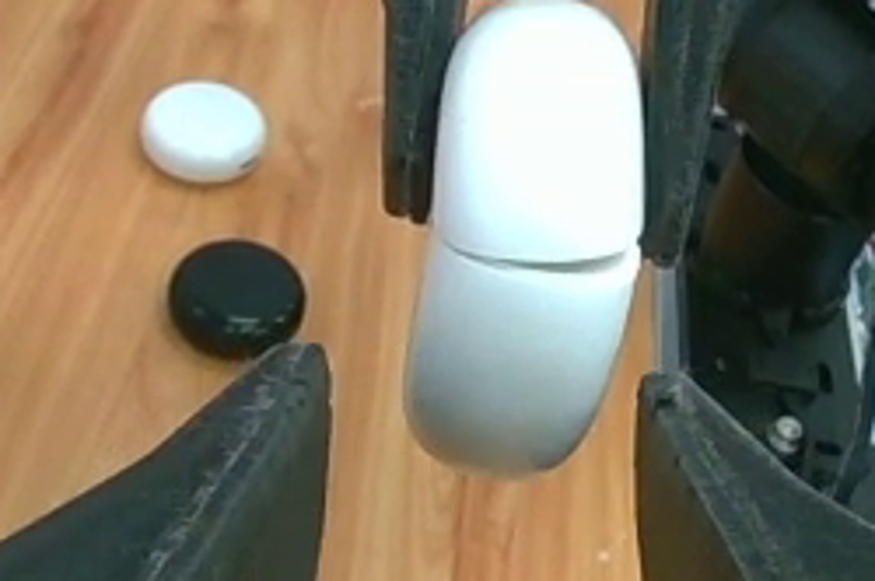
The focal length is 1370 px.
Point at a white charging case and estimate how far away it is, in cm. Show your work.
Pixel: (537, 176)
Edge pixels: (503, 470), (565, 2)
Size in the image = sqrt((565 - 503)**2 + (470 - 2)**2) = 472 px
Physical size ~ 4.6 cm
Distance from the camera = focal length * physical size / size in the image = 1370 * 4.6 / 472 = 13.4 cm
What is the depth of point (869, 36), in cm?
46.0
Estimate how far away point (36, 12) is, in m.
0.60
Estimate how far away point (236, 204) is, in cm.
54.1
